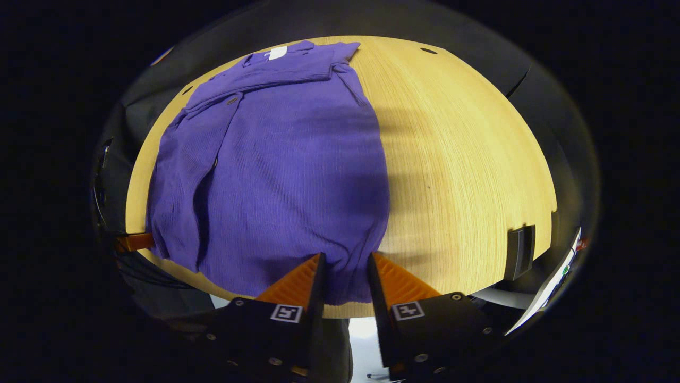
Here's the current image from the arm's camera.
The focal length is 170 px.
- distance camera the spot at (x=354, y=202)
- Approx. 14.4 centimeters
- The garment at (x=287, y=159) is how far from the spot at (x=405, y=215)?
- Approx. 12.5 centimeters
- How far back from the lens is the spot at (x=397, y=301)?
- Approx. 7.7 centimeters
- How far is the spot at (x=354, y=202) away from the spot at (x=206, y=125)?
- Approx. 25.6 centimeters
